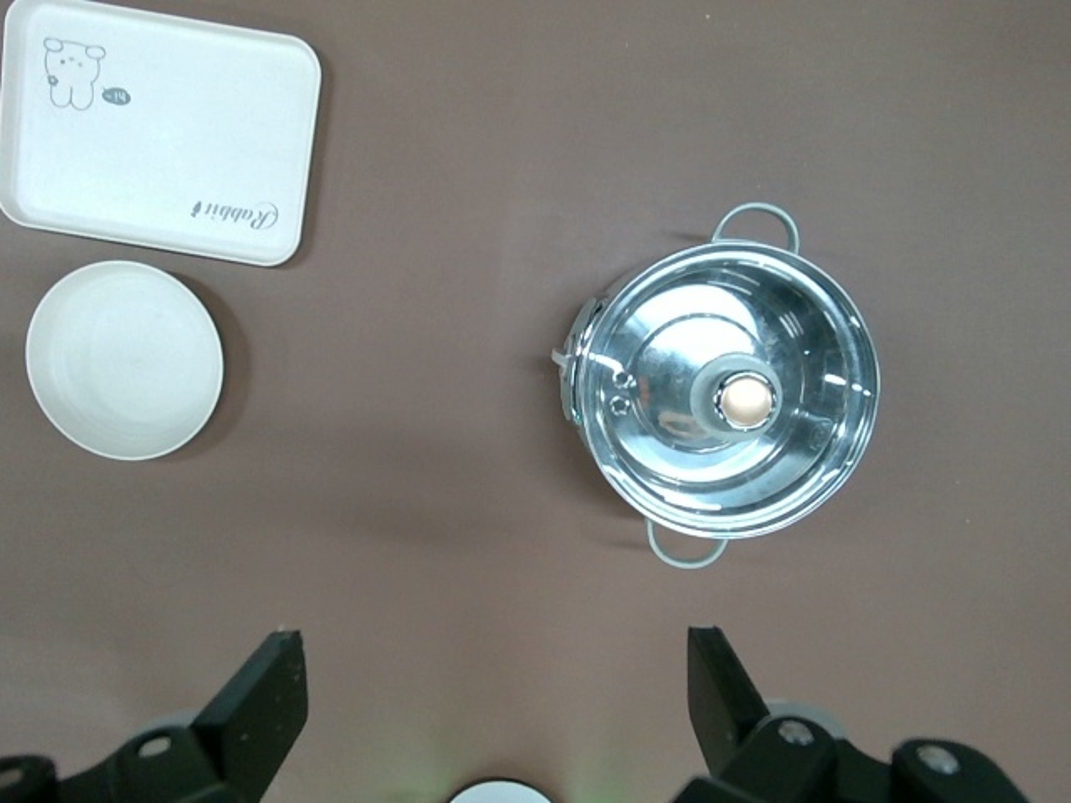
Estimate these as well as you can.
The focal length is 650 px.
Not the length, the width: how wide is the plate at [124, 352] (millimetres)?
197

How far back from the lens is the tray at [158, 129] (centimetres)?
63.7

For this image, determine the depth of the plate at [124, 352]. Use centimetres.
65.9

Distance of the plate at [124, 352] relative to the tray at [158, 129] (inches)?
8.9

